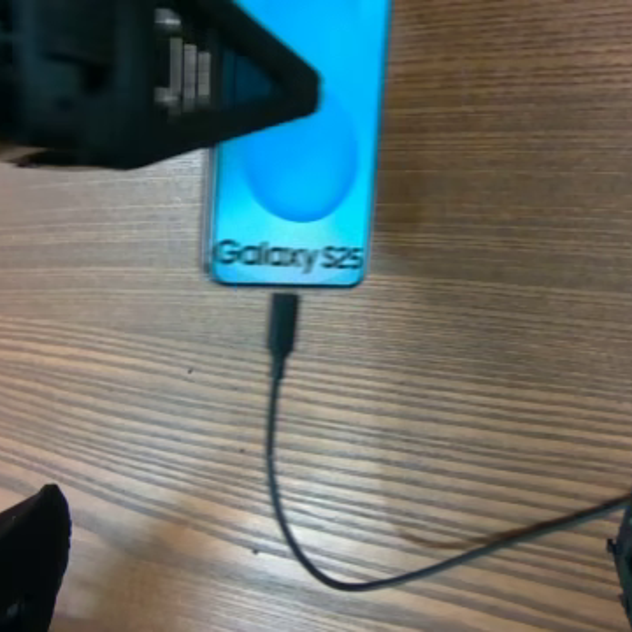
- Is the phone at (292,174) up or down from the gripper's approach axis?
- In gripper coordinates, pointing straight at the phone at (292,174) requires the gripper to move up.
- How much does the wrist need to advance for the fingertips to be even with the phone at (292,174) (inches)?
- Something like 5.6 inches.
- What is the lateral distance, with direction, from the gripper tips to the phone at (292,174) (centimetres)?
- 2.0 centimetres to the left to line up with the phone at (292,174).
